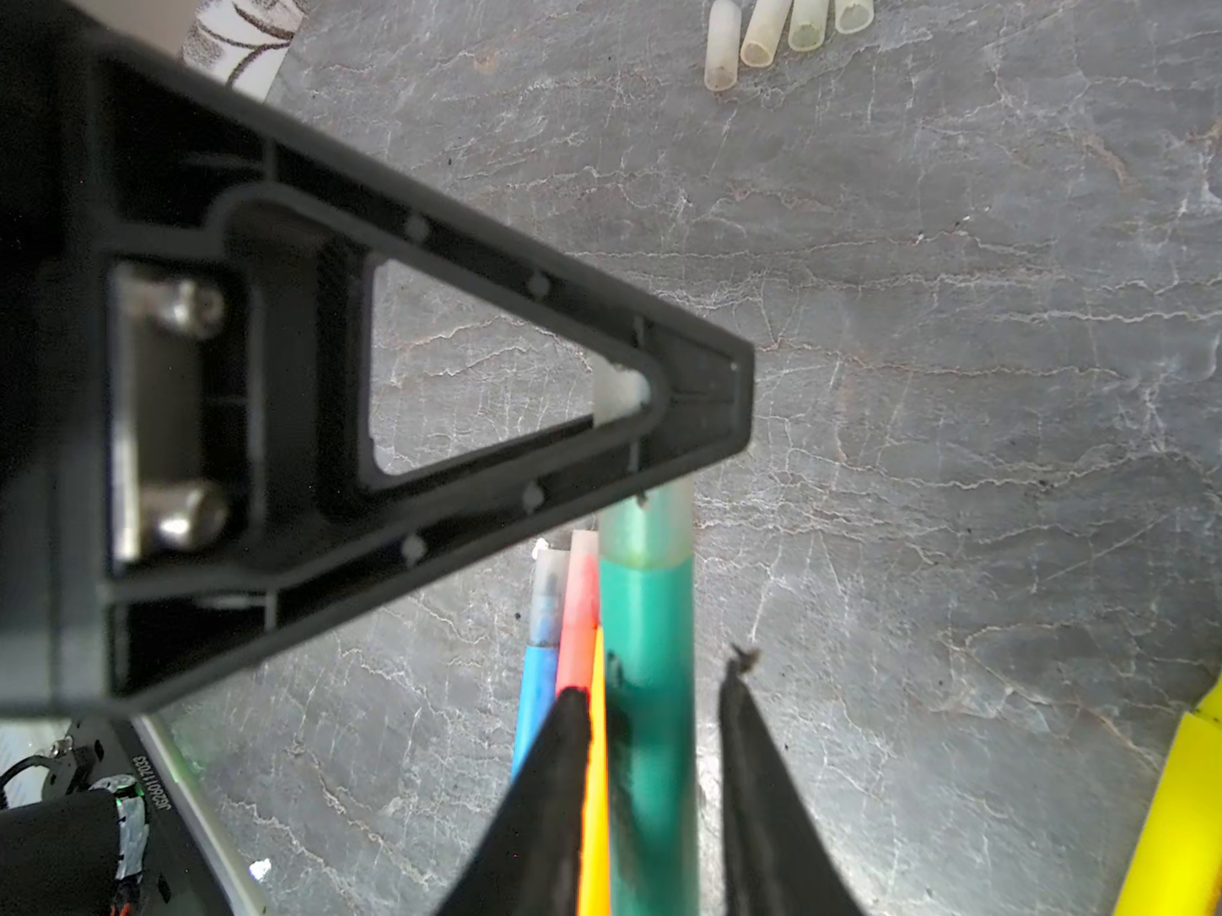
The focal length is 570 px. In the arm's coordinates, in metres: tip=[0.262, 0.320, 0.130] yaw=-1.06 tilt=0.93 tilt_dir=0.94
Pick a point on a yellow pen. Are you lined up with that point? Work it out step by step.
Yellow pen: at (1213, 759)
Where the gripper would land if lowered straight down: (640, 720)
Offset right in the picture ≈ 0.095 m
Offset up in the picture ≈ -0.017 m
Picture right, in the arm's axes = (cos(yaw), sin(yaw)) = (cos(-1.06), sin(-1.06)) = (0.489, -0.872)
Picture up, in the arm's axes = (-sin(yaw), cos(yaw)) = (0.872, 0.489)
Move = offset right × picture right + offset up × picture up = 0.095 × (0.489, -0.872) + (-0.017) × (0.872, 0.489) = (0.032, -0.091) m
Goal = tip + move = (0.262, 0.320) + (0.032, -0.091) = (0.294, 0.229) m
Distance to move = √(0.032² + (-0.091)²) = 0.096 m
Lined up (within 0.02 m)? 0.096 ≥ 0.02, so no
